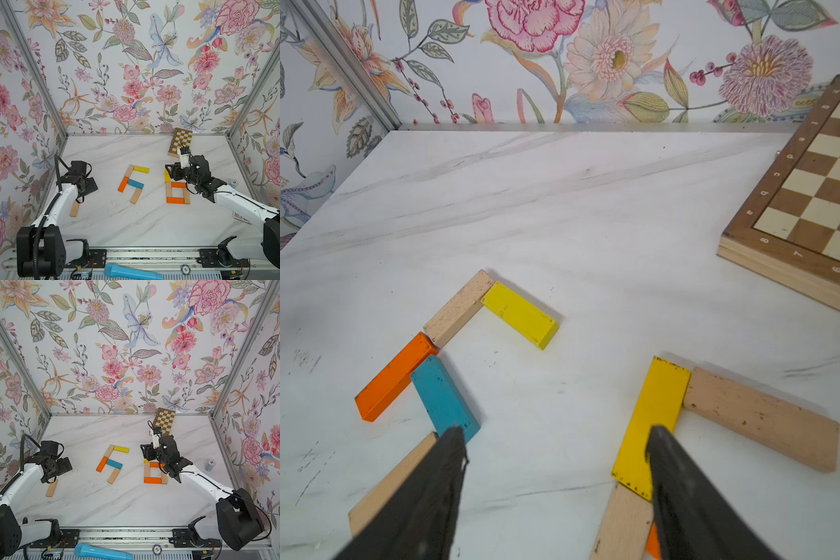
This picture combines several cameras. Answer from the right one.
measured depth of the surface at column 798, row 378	24.1 cm.
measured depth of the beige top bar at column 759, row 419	22.3 cm.
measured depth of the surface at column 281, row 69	52.2 cm.
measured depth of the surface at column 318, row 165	61.0 cm.
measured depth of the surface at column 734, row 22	34.8 cm.
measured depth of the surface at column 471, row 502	25.8 cm.
